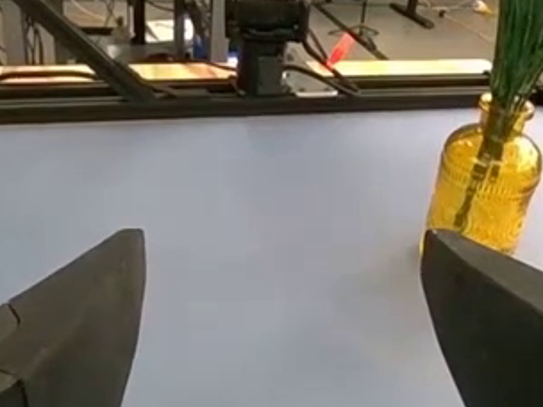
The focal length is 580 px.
How far off is pixel 90,197 from the yellow vase at 486,175? (in centimeters)
Approx. 31.4 centimetres
How far off is pixel 374,372 from pixel 458,313? (in centimeters)
Approx. 27.0 centimetres
How far off is pixel 127,272 from pixel 361,177? (in centimeters)
Approx. 47.6 centimetres
How far off is pixel 327,354 from pixel 27,361? (in centimeters)
Approx. 31.3 centimetres
How far away from the viewer does pixel 27,361 sit? (in centimeters)
Approx. 6.2 centimetres
Please verify whether the lens is less than 30 centimetres from the yellow vase at 486,175.
No
